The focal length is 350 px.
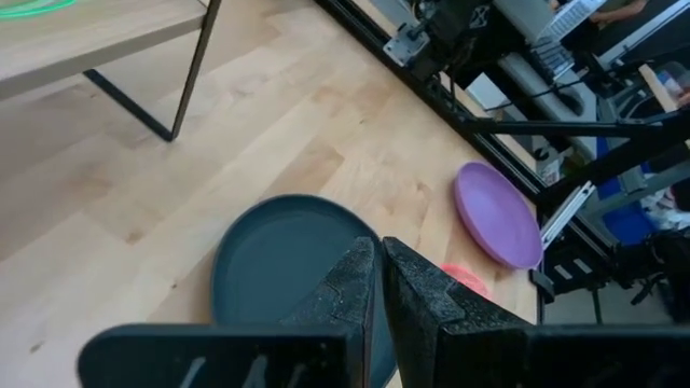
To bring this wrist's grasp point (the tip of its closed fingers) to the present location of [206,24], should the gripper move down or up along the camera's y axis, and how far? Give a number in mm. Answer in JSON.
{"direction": "up", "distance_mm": 137}

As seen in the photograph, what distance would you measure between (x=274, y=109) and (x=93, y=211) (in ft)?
0.763

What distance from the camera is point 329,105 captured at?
50.2 centimetres

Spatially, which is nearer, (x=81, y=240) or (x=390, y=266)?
(x=390, y=266)

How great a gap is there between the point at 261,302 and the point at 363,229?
13.8 centimetres

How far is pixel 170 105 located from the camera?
355 millimetres

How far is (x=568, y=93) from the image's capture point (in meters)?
0.962

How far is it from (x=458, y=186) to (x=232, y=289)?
1.274ft

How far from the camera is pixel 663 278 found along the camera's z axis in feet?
2.316

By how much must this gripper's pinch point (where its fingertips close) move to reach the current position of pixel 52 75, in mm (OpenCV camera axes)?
(-149, -76, 53)

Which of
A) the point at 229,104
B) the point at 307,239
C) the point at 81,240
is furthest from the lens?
the point at 229,104

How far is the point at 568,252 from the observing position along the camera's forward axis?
0.756m

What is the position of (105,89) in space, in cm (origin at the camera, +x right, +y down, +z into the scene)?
(-22.7, -10.0, 32.4)

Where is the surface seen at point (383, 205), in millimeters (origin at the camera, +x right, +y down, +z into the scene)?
(47, 11, 459)

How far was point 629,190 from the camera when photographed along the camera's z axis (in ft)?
6.746

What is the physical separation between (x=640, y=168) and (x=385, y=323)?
8.483 feet

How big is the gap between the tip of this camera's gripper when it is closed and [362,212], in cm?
32.2

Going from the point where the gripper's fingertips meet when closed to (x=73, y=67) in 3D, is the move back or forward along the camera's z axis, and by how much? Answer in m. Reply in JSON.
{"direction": "forward", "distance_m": 0.060}

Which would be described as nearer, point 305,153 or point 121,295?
point 121,295

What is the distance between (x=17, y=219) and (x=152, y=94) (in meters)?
0.165

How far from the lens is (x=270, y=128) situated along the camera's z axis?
1.365 feet

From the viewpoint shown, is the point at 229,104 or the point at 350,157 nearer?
the point at 229,104

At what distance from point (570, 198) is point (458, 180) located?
0.866 ft

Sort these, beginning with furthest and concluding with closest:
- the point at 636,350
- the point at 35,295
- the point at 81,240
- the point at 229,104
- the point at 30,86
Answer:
the point at 229,104, the point at 81,240, the point at 35,295, the point at 30,86, the point at 636,350

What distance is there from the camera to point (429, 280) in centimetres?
7.5

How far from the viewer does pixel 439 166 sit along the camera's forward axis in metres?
0.584

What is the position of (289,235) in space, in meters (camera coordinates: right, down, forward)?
(-0.057, 0.038, 0.344)
